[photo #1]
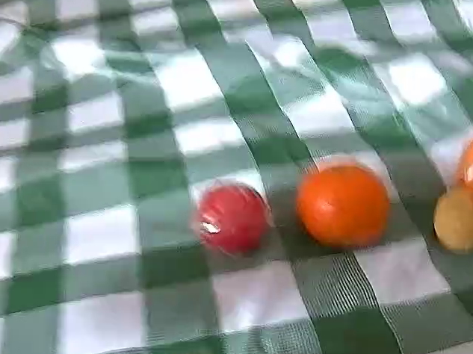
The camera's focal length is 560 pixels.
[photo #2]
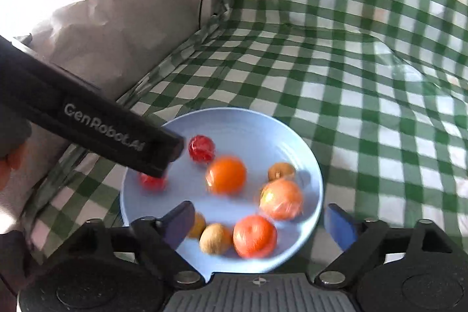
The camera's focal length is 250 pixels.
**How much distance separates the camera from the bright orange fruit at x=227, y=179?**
22.7 centimetres.

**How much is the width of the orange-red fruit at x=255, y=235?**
3.7 centimetres.

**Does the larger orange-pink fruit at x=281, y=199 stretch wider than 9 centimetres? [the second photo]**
Nope.

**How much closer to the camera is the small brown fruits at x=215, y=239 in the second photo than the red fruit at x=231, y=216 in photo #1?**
3.2 centimetres.

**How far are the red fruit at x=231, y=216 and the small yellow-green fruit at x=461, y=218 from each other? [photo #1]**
9.5 centimetres.

